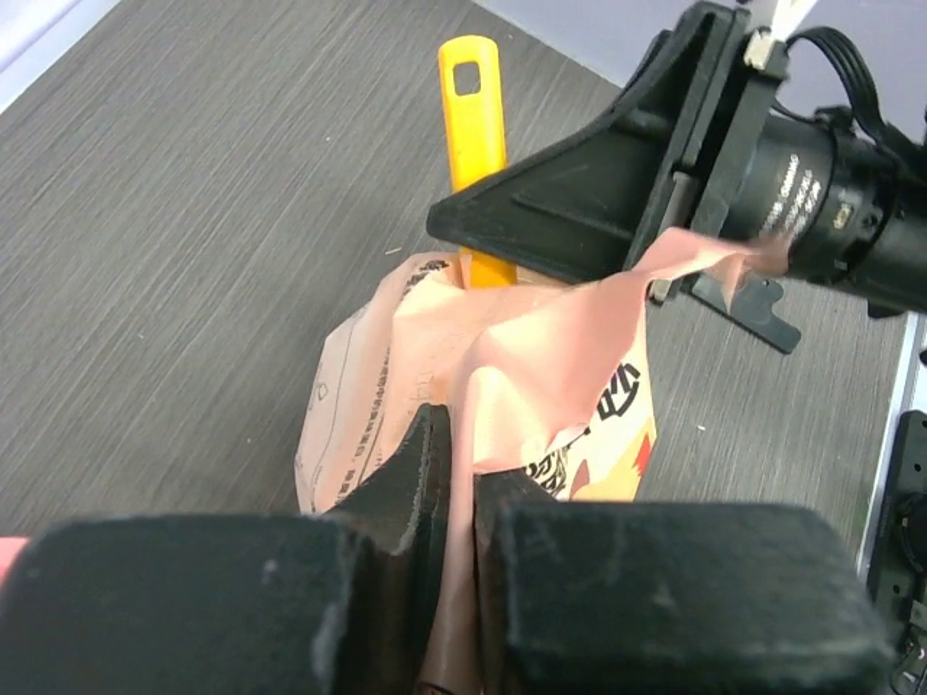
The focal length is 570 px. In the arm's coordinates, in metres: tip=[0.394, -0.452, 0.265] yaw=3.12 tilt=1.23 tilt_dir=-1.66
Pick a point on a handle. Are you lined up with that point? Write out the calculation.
Handle: pixel (474, 122)
Going straight down, the gripper lands at: (451, 420)
Offset right in the image ≈ 0.012 m
Offset up in the image ≈ 0.123 m
Image right, in the arm's axes = (cos(yaw), sin(yaw)) = (cos(3.12), sin(3.12)) = (-1.000, 0.022)
Image up, in the arm's axes = (-sin(yaw), cos(yaw)) = (-0.022, -1.000)
Move = offset right × image right + offset up × image up = 0.012 × (-1.000, 0.022) + 0.123 × (-0.022, -1.000) = (-0.015, -0.123) m
New position = tip + move = (0.394, -0.452) + (-0.015, -0.123) = (0.379, -0.575) m
Length of the move = √((-0.015)² + (-0.123)²) = 0.124 m
Lined up (within 0.02 m)? 0.124 ≥ 0.02, so no
